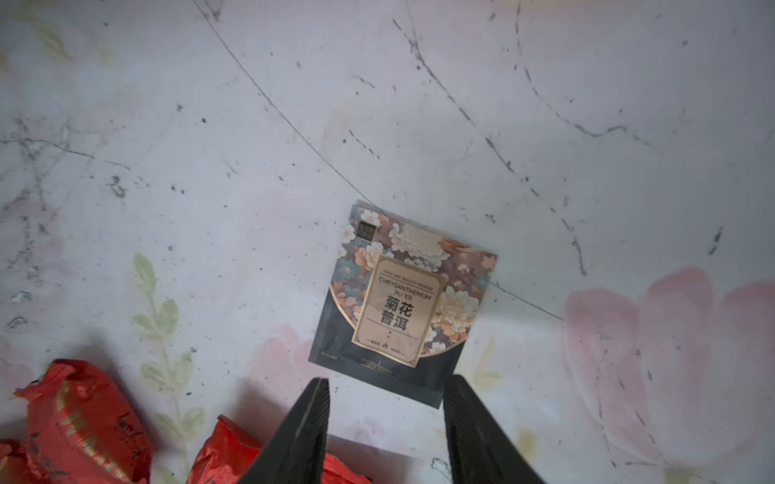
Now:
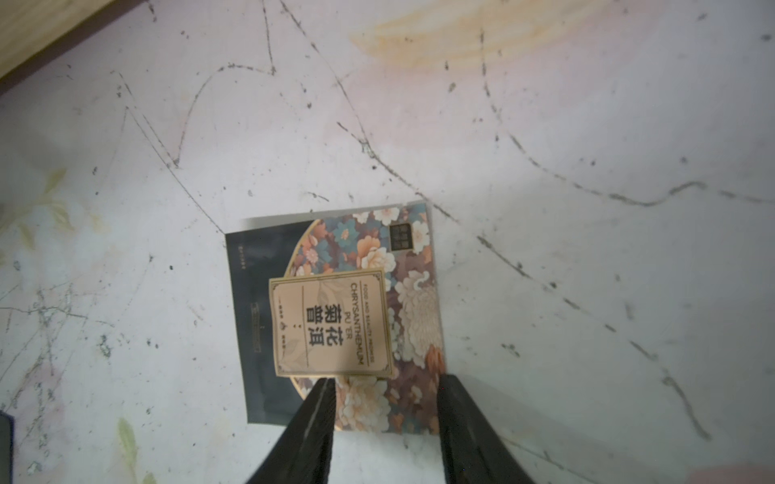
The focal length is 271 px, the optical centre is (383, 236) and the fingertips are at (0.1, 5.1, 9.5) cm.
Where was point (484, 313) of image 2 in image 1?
[479, 192]
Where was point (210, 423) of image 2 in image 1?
[239, 260]
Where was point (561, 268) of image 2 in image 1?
[534, 169]
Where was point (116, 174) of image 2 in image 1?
[134, 9]
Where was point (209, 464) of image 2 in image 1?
[235, 291]
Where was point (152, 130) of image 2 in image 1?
out of view
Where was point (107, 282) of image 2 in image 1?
[121, 123]
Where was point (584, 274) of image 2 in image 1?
[546, 174]
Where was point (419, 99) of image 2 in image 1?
[465, 19]
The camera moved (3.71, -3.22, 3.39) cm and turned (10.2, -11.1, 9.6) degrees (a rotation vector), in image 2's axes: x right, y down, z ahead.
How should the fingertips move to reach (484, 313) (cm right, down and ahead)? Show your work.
In image 1: (479, 192)
Lens distortion: small, but non-square pixels can throw off triangulation
Estimated depth ≈ 9.5 cm
Right of the camera ≈ 3.6 cm
Down from the camera ≈ 2.5 cm
From the fingertips = (right, down, depth) − fingertips = (3.6, 2.5, 9.5) − (0.1, 5.1, 9.5) = (3.5, -2.6, 0.0) cm
Between the fingers? no
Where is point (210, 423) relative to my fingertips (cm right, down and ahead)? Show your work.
In image 1: (239, 260)
Lens distortion: small, but non-square pixels can throw off triangulation
Estimated depth ≈ 13.3 cm
Right of the camera ≈ -8.5 cm
Down from the camera ≈ 8.6 cm
From the fingertips = (right, down, depth) − fingertips = (-8.5, 8.6, 13.3) − (0.1, 5.1, 9.5) = (-8.6, 3.5, 3.8) cm
Between the fingers? no
